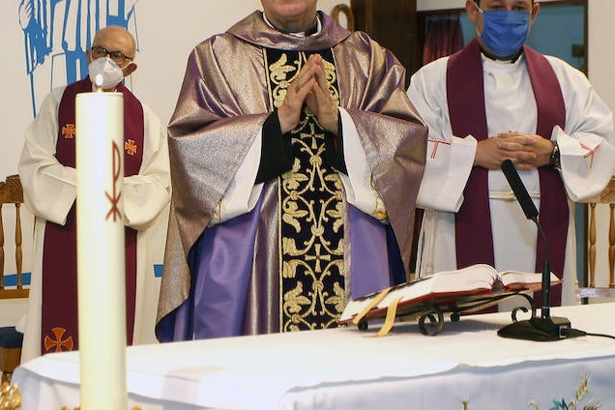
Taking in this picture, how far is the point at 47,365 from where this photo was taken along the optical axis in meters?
2.32

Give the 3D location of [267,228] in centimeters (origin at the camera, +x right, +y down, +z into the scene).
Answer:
(-10, 6, 346)

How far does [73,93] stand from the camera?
5.67m

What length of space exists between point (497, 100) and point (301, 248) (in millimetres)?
1295

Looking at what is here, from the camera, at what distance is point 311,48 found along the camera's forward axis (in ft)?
12.1

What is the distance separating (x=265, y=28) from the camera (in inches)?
145

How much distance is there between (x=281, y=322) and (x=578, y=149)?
1297mm

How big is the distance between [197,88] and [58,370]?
4.58 feet

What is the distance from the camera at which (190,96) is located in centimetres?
350

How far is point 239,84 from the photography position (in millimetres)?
3605

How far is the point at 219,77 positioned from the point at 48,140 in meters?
2.22

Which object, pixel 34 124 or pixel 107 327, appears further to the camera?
pixel 34 124

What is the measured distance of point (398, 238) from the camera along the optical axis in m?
3.52

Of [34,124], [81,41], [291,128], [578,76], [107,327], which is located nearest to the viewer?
[107,327]

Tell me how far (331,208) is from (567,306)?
27.8 inches

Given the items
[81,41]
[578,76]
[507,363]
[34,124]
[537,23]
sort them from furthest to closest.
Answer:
1. [537,23]
2. [81,41]
3. [34,124]
4. [578,76]
5. [507,363]

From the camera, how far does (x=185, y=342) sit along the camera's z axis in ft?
8.43

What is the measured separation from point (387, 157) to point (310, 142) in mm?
214

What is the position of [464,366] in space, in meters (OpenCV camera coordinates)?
(0.25, 0.26, 2.28)

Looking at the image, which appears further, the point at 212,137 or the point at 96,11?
the point at 96,11

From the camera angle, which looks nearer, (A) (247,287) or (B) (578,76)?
(A) (247,287)

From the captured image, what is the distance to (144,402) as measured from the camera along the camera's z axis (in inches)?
86.1

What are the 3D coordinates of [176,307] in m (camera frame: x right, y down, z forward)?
(-0.32, 0.25, 3.41)
